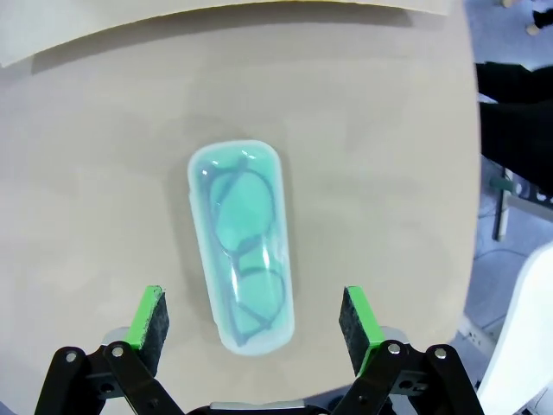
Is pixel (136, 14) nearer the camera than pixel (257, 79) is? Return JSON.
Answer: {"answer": true}
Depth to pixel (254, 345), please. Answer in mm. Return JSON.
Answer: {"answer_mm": 227}
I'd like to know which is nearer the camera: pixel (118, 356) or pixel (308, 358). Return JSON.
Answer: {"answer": "pixel (118, 356)"}
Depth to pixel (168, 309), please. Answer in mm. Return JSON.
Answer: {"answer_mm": 237}
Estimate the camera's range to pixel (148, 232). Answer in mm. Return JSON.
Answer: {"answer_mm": 216}
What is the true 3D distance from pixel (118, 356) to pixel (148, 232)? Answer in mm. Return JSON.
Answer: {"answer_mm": 141}
